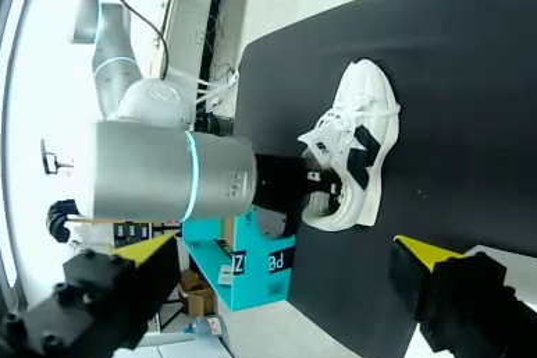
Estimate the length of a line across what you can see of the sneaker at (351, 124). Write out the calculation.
True size ≈ 28.1 cm
Endpoints: (324, 229), (368, 60)
Size in pixels = √((368 - 324)² + (229 - 60)²) = 175 px
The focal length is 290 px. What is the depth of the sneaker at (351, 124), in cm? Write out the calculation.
Distance = focal length × true size / size in pixels = 290 × 28.1 / 175 = 46.6 cm
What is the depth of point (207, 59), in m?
3.495
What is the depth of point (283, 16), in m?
2.203
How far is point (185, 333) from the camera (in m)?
2.704
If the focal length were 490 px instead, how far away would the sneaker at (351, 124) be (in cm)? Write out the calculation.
Distance = focal length × true size / size in pixels = 490 × 28.1 / 175 = 78.7 cm
